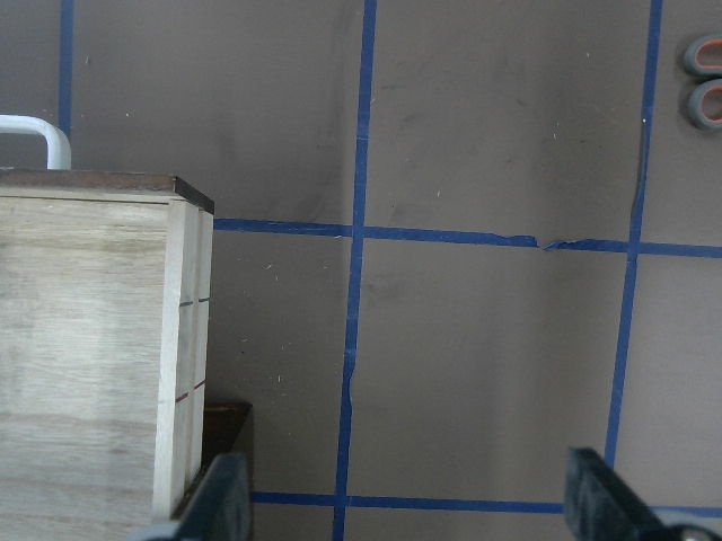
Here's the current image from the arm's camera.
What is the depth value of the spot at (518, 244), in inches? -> Approx. 17.5 in.
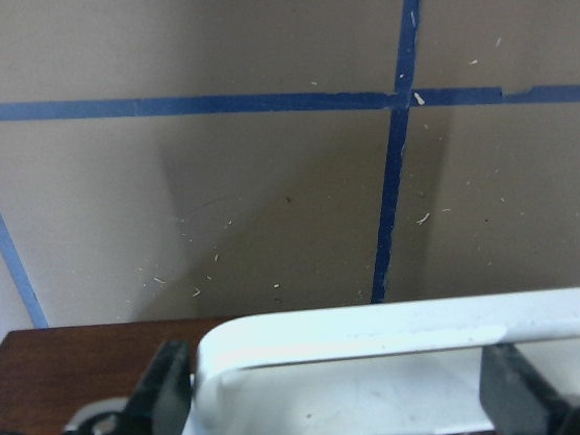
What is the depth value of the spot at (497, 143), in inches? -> Approx. 10.9 in.
